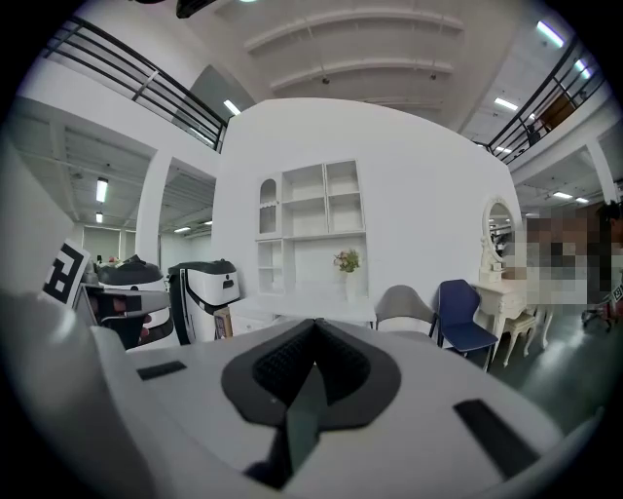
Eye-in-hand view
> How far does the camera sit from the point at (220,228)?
1.795 m.
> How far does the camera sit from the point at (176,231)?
4.438 m.
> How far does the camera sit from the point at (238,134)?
1.855 m.
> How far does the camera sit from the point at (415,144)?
1.182 m.
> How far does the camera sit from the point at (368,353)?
0.061 m.
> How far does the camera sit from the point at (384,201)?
1.264 m.
